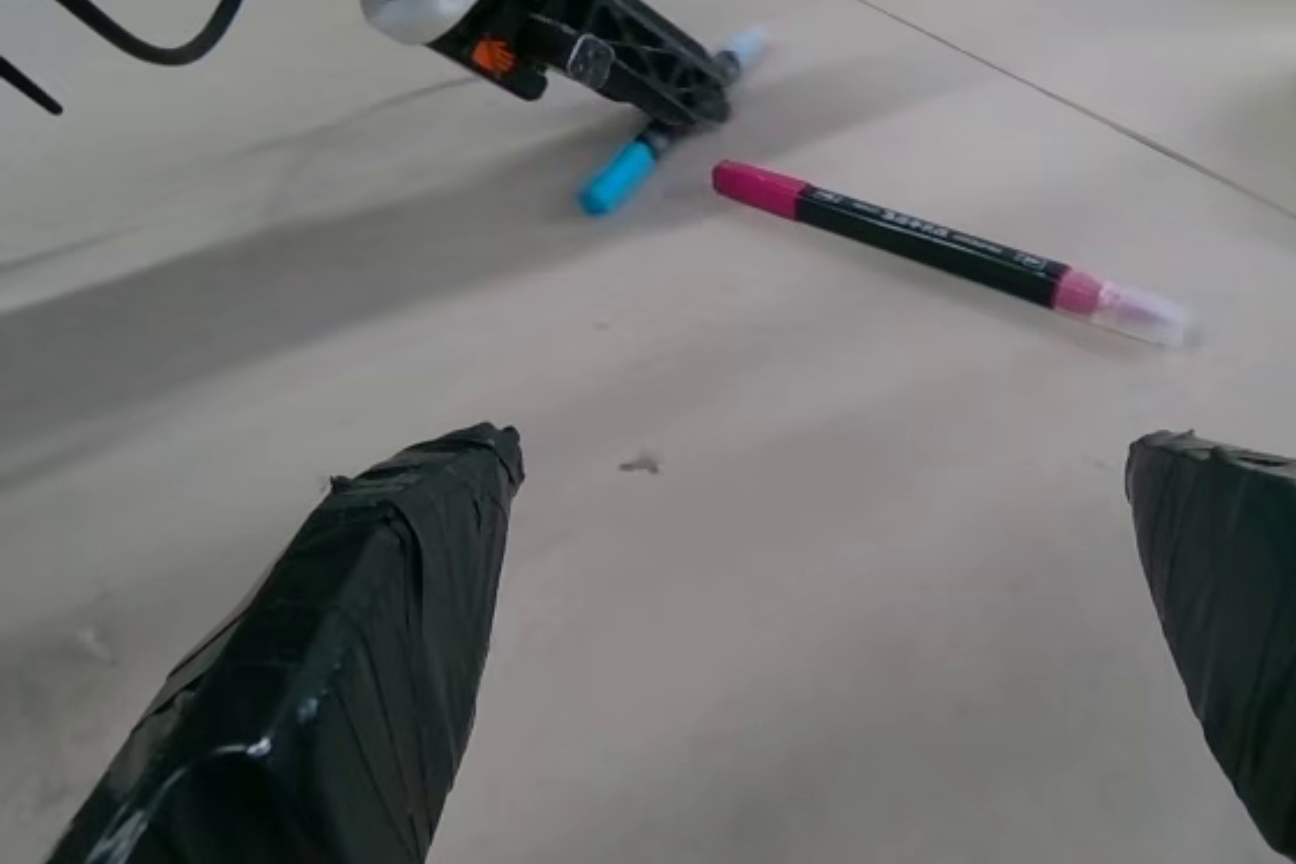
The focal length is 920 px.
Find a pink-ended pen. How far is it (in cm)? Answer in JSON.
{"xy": [1045, 280], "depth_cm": 22.9}
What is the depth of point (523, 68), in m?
0.27
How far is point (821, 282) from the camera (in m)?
0.24
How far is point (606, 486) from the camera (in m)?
0.19
